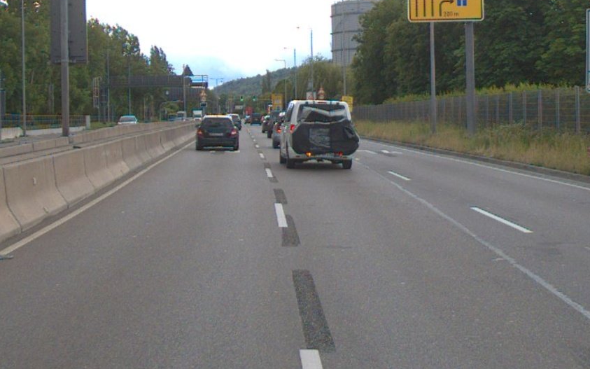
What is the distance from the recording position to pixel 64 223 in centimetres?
1596

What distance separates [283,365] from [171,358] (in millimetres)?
719

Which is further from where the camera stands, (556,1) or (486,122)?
(556,1)

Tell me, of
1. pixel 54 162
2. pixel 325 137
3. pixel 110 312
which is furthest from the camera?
pixel 325 137

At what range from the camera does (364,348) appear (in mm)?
7565

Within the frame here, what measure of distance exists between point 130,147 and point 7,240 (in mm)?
16343

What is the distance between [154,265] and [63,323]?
317 cm

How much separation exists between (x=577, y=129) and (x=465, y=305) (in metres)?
25.9

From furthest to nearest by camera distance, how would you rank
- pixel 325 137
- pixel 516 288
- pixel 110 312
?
1. pixel 325 137
2. pixel 516 288
3. pixel 110 312

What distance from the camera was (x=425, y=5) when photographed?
45654mm

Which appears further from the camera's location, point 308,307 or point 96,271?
point 96,271

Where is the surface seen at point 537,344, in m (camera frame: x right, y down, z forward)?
(1.65, 1.04, 7.70)

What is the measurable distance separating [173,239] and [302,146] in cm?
1594

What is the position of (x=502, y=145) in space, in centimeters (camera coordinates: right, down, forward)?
(705, -128, 3817)

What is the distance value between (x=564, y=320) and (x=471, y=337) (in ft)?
3.46

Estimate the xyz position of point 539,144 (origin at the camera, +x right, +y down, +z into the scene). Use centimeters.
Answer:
(741, -114, 3389)

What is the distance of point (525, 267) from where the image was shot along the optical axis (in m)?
11.5

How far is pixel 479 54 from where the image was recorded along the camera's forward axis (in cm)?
7275

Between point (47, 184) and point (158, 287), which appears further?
point (47, 184)

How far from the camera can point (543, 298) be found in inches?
381

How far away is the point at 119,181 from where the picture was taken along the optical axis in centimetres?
2523

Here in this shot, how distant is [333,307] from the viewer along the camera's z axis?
913 cm

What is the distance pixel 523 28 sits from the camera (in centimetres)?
7168
